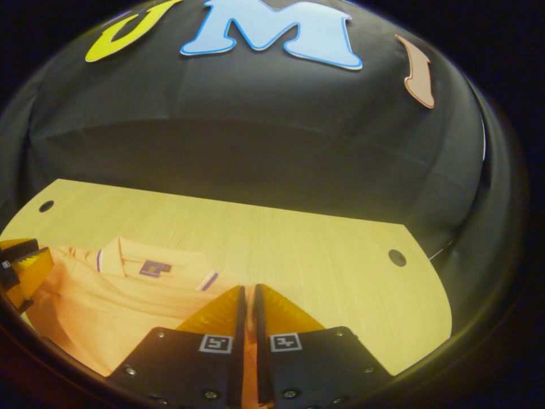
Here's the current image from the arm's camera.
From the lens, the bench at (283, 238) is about 0.294 m away.
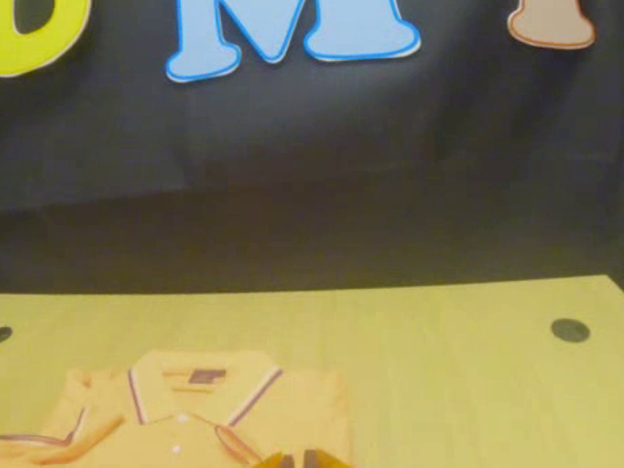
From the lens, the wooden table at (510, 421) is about 0.339 m away.
